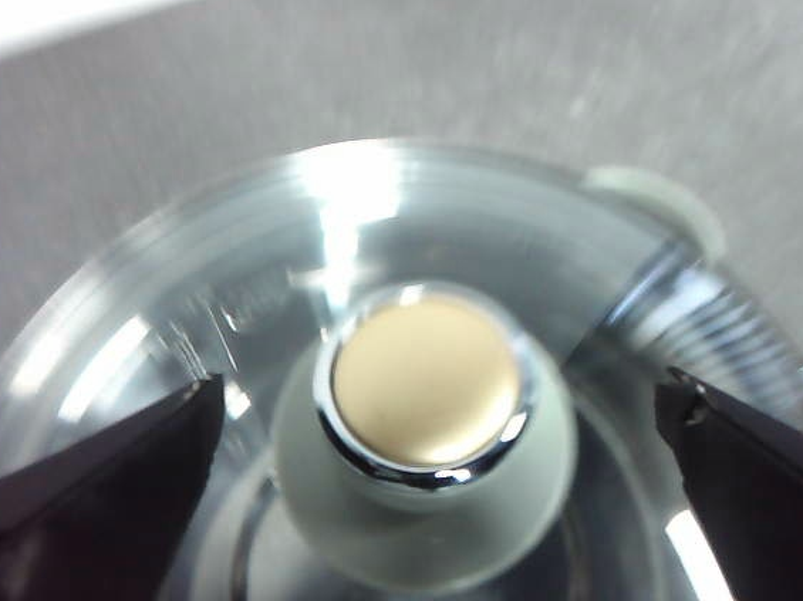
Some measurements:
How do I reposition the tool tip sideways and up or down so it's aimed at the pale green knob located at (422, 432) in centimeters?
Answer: 0.4 cm to the left, 0.7 cm down
